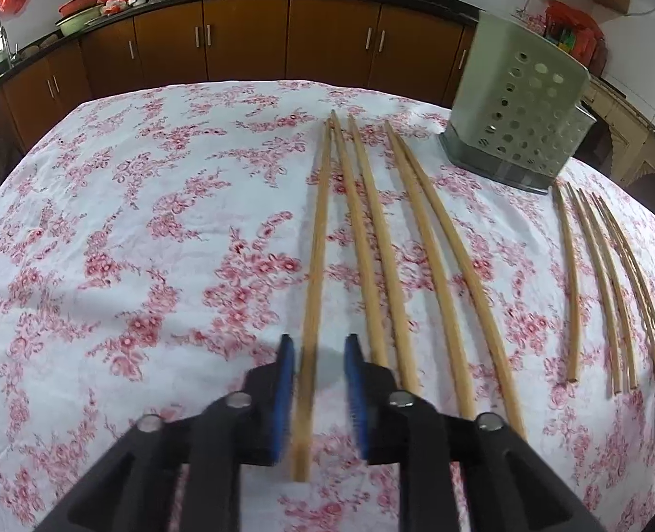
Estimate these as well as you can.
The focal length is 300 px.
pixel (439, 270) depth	16.1 centimetres.
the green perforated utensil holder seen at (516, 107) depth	17.5 centimetres.
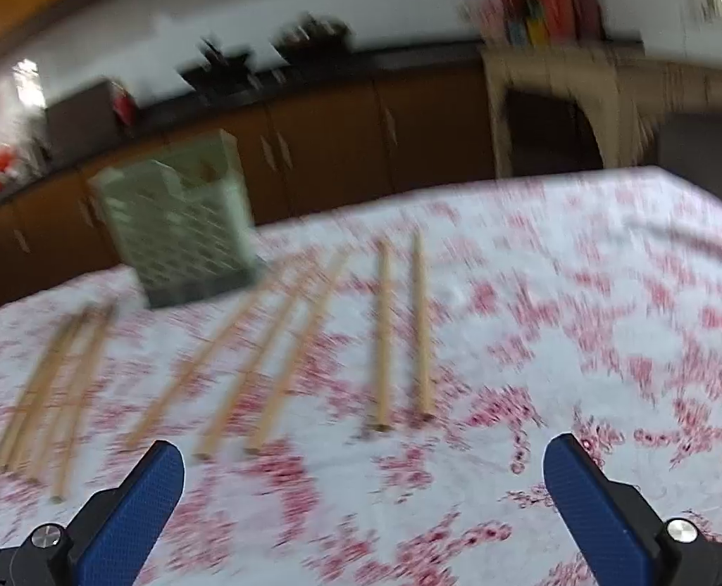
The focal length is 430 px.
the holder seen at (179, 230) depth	36.9 centimetres.
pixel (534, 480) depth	19.0 centimetres.
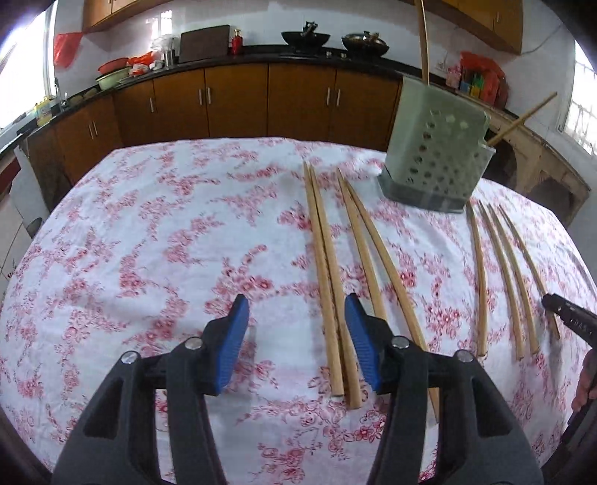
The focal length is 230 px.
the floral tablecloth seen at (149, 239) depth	18.7 centimetres.
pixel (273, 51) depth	125.2 centimetres.
